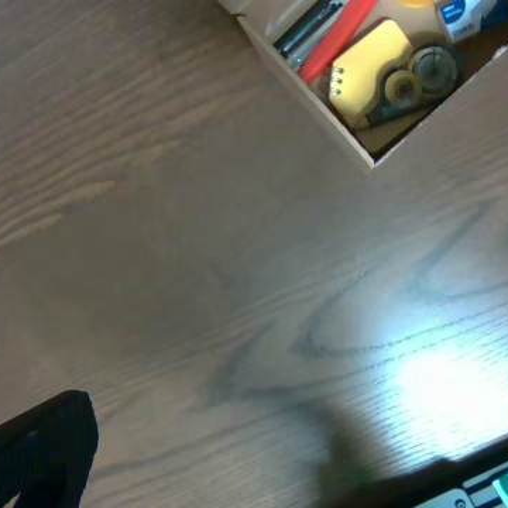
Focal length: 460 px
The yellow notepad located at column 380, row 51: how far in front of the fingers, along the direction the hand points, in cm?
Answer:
33.7 cm
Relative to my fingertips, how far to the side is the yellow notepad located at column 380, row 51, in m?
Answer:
0.064 m right
